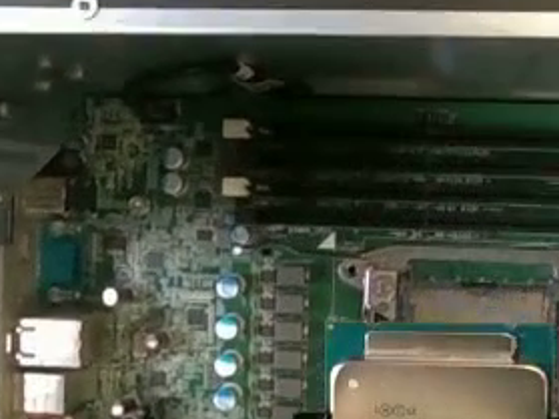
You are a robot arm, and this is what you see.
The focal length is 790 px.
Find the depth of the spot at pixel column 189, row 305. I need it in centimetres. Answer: 30.8 cm.
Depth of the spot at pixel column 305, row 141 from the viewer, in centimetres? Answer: Its depth is about 29.7 cm.
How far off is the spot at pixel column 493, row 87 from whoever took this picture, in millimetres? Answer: Roughly 262 mm.
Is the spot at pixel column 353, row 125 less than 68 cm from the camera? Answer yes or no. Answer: yes
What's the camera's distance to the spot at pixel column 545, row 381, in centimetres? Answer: I'd estimate 13.8 cm.
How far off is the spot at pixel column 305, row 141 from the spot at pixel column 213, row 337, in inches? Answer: I'd say 3.2 in.
